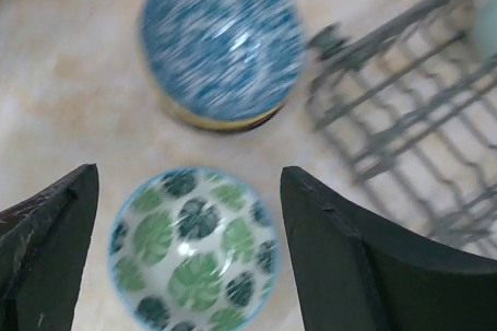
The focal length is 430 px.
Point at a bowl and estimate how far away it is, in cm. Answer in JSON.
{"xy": [194, 256], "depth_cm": 34.8}
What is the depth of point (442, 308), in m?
0.055
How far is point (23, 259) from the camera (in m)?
0.083
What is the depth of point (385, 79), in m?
0.412
